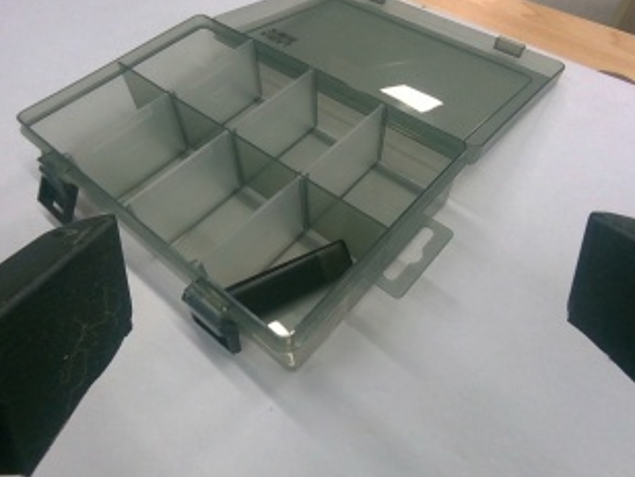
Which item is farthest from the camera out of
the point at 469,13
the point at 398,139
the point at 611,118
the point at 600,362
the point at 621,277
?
the point at 469,13

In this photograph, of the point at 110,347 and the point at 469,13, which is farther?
the point at 469,13

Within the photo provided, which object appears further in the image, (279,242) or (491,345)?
(279,242)

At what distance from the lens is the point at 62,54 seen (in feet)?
1.109

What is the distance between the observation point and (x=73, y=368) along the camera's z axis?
70 millimetres

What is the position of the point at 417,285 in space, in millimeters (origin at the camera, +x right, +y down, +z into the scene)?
(48, 23, 217)

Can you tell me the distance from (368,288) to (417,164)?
86mm

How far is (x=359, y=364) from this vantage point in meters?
0.195

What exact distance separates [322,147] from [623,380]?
0.620ft

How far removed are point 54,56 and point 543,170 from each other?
13.90 inches

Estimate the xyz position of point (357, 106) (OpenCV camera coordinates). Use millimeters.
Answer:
(22, -72, 244)

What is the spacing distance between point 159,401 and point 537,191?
219mm

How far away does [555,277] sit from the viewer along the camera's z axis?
0.710 ft

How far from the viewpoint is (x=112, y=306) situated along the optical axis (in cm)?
8.1

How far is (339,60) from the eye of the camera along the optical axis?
318 mm

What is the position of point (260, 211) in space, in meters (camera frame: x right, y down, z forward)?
(-0.024, -0.011, 0.191)

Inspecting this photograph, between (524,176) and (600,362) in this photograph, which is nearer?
(600,362)

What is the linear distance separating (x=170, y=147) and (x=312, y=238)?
0.338 feet

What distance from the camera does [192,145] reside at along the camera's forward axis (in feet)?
0.872

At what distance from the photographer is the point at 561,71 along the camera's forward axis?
0.960ft

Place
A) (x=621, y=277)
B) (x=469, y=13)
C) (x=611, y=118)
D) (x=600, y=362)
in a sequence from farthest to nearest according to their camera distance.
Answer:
(x=469, y=13), (x=611, y=118), (x=600, y=362), (x=621, y=277)

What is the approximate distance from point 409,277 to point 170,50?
0.207 meters

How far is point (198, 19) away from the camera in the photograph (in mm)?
284
